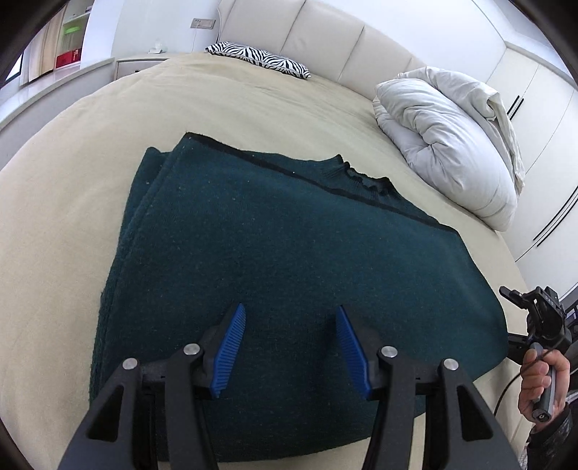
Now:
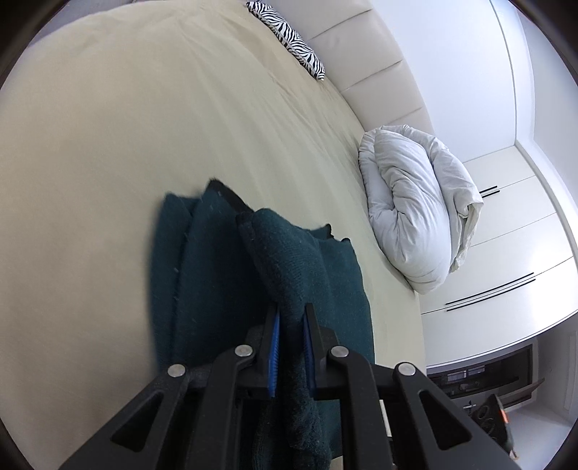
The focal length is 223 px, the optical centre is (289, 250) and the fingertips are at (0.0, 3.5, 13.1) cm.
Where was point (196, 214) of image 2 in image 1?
[169, 157]
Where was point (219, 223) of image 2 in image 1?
[192, 159]
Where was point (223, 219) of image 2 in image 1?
[197, 155]
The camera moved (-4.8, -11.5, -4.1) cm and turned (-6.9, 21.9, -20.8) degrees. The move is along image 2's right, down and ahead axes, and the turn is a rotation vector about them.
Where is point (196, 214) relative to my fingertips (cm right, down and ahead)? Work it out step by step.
Match in image 1: (169, 157)
Lens distortion: too large to triangulate
Depth ≈ 14.8 cm
Right of the camera ≈ -6.6 cm
Down from the camera ≈ -2.6 cm
Offset = (right, down, depth) − fingertips = (-6.6, -2.6, 14.8) − (0.0, 3.5, 13.1) = (-6.6, -6.1, 1.7) cm
Is that point where the fingertips would close? no
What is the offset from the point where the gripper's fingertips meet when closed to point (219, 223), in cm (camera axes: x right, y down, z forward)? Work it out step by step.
Match in image 1: (192, 159)
Lens distortion: too large to triangulate
Depth ≈ 16.0 cm
Right of the camera ≈ -5.2 cm
Down from the camera ≈ -2.0 cm
Offset = (right, down, depth) − fingertips = (-5.2, -2.0, 16.0) − (0.0, 3.5, 13.1) = (-5.2, -5.5, 2.9) cm
Is that point where the fingertips would close? no
